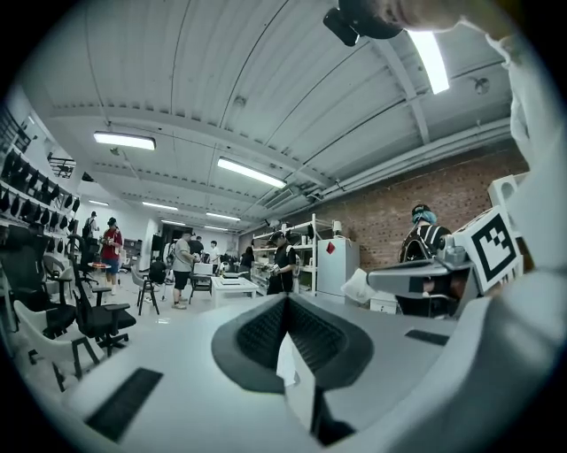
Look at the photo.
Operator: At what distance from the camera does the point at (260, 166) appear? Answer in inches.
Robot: Roughly 95 inches from the viewpoint.
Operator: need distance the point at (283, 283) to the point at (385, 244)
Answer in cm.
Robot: roughly 170 centimeters
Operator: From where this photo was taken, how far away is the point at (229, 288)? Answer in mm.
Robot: 1563 millimeters.
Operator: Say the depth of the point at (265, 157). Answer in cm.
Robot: The point at (265, 157) sits about 191 centimeters away.
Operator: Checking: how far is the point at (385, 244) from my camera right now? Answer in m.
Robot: About 1.78 meters.
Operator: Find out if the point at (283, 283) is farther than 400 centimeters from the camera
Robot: No.
